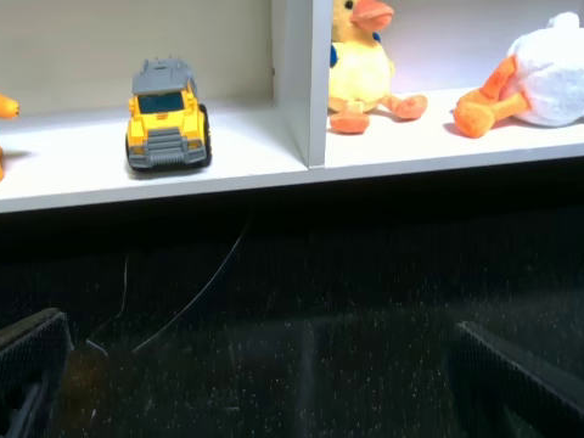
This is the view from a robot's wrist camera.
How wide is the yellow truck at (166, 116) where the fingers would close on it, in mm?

57

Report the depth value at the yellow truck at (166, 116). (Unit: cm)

28.1

